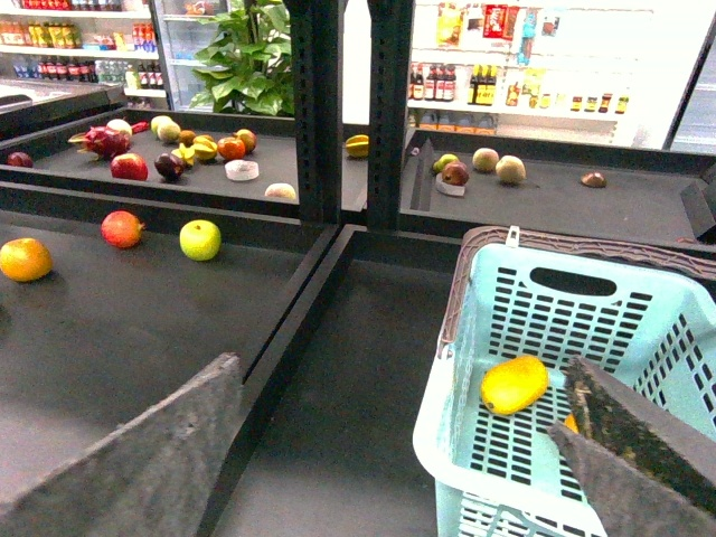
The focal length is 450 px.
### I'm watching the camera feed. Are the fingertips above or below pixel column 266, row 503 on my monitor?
above

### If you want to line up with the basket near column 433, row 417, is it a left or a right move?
right

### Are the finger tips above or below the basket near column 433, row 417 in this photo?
above

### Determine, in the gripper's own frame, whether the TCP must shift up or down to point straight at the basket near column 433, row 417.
down

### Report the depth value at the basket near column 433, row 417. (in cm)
36.1

